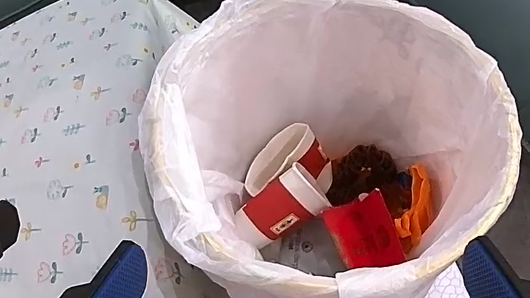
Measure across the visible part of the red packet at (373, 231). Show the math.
Actual size ≈ 5.7 cm
Opposite edges: (338, 246), (394, 223)
Size in pixels = √((394 - 338)² + (246 - 223)²) = 61 px
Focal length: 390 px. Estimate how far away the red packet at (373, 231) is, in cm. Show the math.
Depth = focal length · actual size / size in pixels = 390 · 5.7 / 61 = 36.4 cm
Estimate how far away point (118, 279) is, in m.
0.088
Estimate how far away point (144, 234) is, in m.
0.230
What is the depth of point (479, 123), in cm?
26.9
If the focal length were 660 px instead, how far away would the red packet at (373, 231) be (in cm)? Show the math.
Depth = focal length · actual size / size in pixels = 660 · 5.7 / 61 = 61.7 cm
